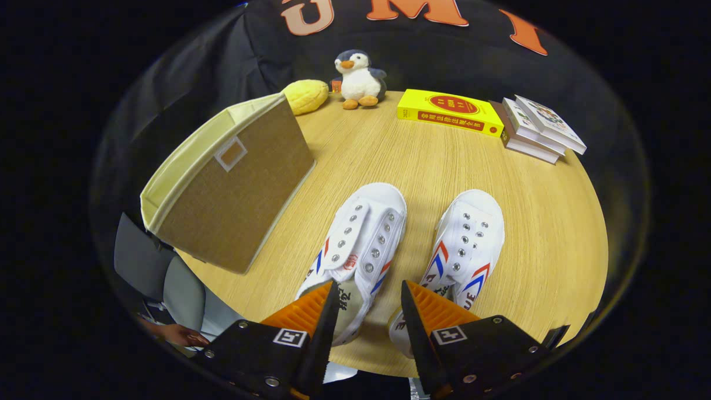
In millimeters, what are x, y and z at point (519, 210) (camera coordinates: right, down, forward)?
(264, 16, 227)

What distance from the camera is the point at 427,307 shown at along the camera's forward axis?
93mm

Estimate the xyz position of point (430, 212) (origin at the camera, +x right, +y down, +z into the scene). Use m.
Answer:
(0.107, 0.020, 0.258)

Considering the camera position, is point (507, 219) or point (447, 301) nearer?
point (447, 301)

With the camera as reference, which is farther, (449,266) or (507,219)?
(507,219)

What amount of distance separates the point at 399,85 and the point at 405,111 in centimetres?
33.2

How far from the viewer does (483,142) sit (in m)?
0.335

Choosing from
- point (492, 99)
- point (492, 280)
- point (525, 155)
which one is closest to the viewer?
point (492, 280)

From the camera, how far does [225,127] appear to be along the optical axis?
0.306m

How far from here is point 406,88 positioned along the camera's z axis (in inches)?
23.28

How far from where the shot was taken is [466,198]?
0.212 metres

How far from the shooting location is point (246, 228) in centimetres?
23.7

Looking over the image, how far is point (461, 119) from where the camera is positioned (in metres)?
0.352

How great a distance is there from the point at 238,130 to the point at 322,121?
0.340 metres

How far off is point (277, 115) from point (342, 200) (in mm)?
177

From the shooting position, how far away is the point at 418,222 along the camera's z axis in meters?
0.252

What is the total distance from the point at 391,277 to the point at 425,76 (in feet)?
2.351

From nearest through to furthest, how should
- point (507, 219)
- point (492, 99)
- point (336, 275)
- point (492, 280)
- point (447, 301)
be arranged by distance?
point (447, 301) → point (336, 275) → point (492, 280) → point (507, 219) → point (492, 99)

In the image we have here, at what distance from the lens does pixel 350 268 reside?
6.10 inches

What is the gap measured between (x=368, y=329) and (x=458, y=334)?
0.535 feet

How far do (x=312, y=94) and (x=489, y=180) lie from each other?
1.702 ft

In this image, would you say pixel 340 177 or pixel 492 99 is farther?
pixel 492 99

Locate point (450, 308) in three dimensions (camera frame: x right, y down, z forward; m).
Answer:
(0.055, 0.074, 0.086)
